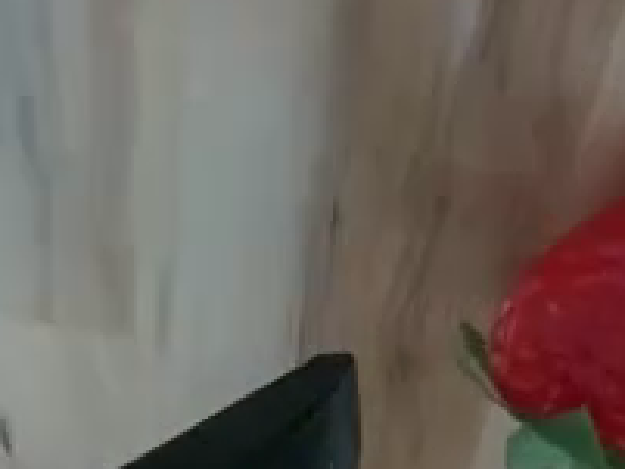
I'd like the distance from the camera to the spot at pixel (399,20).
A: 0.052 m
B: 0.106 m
B
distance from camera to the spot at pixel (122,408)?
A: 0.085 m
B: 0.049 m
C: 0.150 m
C
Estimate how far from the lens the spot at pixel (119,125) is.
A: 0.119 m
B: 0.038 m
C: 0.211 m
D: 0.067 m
A
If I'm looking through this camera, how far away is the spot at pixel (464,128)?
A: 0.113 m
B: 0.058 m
A
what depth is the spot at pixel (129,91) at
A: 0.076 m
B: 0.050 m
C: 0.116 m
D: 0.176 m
C
